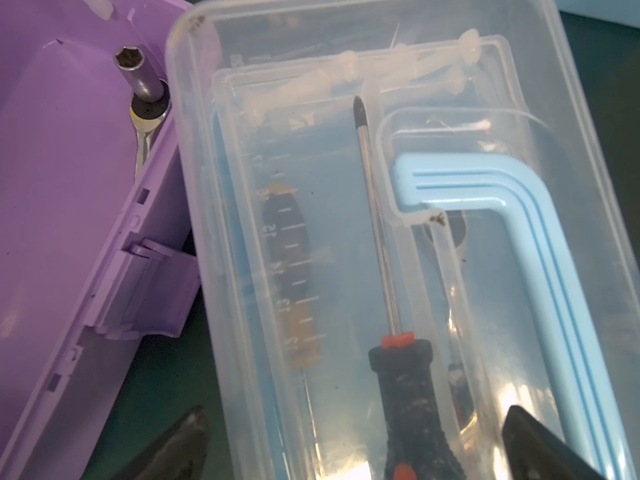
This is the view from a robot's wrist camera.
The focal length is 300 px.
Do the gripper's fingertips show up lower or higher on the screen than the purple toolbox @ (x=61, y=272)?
lower
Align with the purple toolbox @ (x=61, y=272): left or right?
left
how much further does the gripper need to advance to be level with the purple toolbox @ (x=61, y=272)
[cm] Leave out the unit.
10.5
